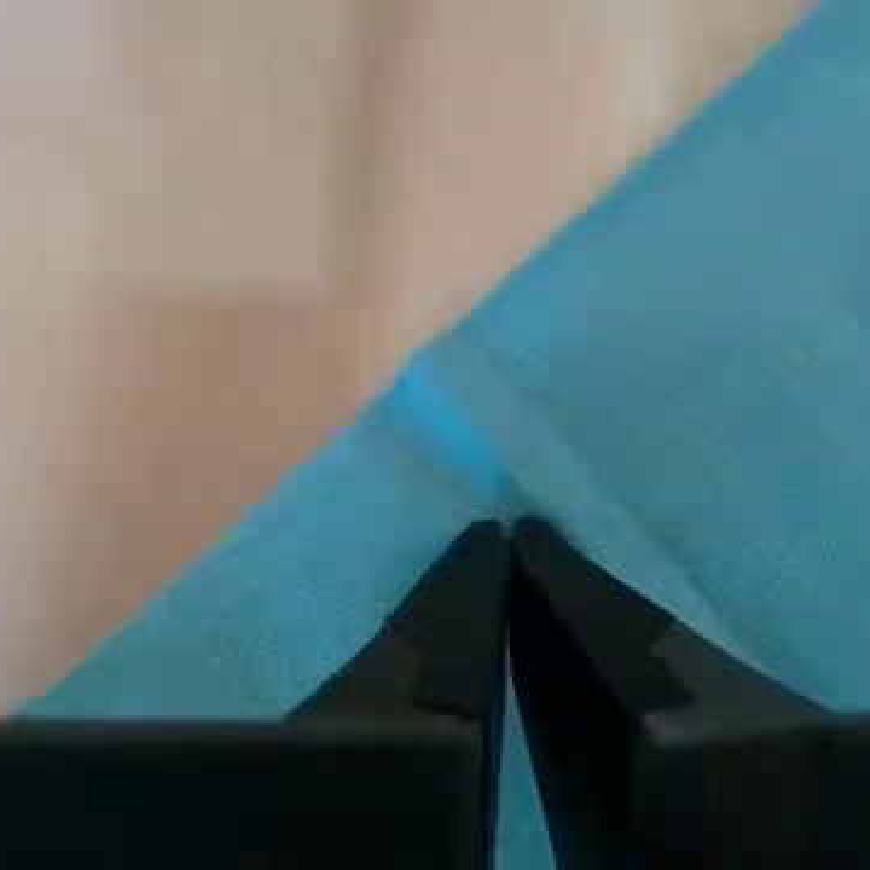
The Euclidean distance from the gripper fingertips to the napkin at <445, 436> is 0.8 in.
